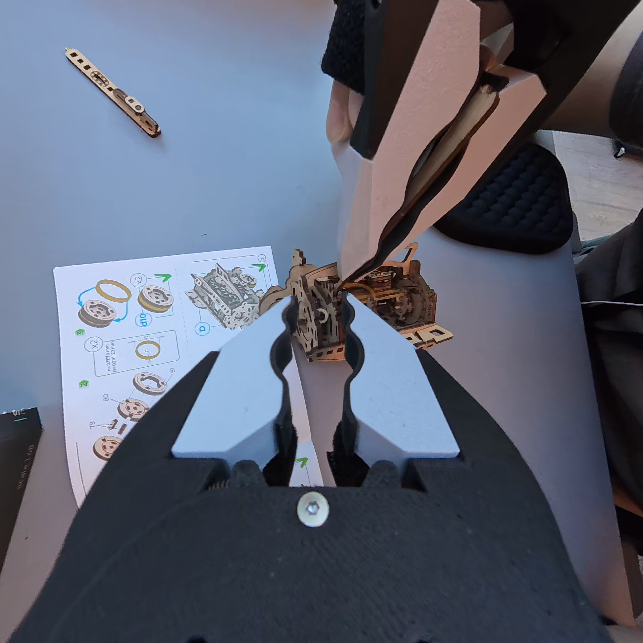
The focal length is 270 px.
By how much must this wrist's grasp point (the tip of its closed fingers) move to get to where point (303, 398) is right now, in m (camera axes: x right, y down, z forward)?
(-0.012, 0.071, 0.047)

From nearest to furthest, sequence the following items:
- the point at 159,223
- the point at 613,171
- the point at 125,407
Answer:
1. the point at 125,407
2. the point at 159,223
3. the point at 613,171

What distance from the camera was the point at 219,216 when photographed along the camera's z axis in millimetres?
210

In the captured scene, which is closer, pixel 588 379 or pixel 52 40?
pixel 52 40

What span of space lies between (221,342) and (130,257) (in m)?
0.085

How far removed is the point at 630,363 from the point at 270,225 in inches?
14.10

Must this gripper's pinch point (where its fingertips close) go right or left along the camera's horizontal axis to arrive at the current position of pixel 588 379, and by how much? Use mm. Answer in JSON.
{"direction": "right", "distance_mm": 280}

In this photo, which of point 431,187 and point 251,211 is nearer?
point 431,187

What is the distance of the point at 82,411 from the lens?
16.4 cm

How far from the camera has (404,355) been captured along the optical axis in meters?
0.092

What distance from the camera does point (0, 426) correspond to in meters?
0.133

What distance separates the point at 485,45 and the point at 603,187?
2.201 metres

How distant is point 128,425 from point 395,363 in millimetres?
174

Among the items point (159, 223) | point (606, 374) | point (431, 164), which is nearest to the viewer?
point (431, 164)

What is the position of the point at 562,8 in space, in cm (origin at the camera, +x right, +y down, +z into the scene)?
(7.0, -9.0, 7.8)

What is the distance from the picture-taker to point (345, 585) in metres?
0.041

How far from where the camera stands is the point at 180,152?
21.0cm

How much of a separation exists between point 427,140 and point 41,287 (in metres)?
0.232

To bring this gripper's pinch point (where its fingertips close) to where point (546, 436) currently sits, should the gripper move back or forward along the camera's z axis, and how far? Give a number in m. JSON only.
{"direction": "forward", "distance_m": 0.103}

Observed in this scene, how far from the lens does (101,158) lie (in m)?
0.194

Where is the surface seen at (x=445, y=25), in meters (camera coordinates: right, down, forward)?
(0.033, -0.079, 0.072)

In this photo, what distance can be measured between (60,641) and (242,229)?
0.213 metres

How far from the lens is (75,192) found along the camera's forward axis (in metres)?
0.186

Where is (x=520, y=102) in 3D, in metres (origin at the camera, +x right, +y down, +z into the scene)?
(0.072, -0.079, 0.097)

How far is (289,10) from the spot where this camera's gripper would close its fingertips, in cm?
30.7

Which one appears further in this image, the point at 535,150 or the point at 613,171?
the point at 613,171

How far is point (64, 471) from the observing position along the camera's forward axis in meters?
0.159
